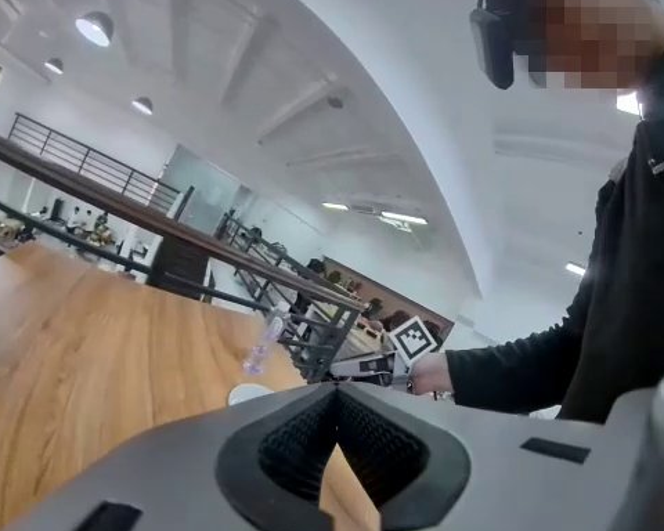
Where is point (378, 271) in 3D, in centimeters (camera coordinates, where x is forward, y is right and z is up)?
(532.8, 120.0, -15.6)

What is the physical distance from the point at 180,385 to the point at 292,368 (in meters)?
0.378

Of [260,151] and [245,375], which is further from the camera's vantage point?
[260,151]

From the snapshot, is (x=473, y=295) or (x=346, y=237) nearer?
(x=473, y=295)

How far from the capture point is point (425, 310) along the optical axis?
4186mm

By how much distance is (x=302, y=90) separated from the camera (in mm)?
2907

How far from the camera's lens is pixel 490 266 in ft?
10.029

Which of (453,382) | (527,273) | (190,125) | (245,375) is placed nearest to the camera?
(453,382)

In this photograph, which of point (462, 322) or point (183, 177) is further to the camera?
point (183, 177)

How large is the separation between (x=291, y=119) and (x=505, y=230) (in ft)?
14.804

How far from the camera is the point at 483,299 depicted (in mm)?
3348

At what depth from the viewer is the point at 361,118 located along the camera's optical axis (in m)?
2.833

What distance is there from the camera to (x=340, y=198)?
19.270 feet

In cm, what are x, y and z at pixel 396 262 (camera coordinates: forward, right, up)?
(507.3, 160.2, 9.6)

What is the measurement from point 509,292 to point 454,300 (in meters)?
1.088

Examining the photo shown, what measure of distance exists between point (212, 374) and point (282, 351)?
1.062ft

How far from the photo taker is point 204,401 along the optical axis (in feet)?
1.155

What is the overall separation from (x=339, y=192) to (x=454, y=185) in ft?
15.125

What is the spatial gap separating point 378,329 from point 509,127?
257.2 centimetres

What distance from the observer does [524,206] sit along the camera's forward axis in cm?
229.0

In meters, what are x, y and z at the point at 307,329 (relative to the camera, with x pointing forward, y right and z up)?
(2.038, -0.247, -0.649)

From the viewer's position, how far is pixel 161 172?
431.3cm

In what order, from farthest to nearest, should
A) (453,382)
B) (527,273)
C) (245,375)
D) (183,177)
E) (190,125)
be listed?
(183,177) > (190,125) > (527,273) > (245,375) > (453,382)
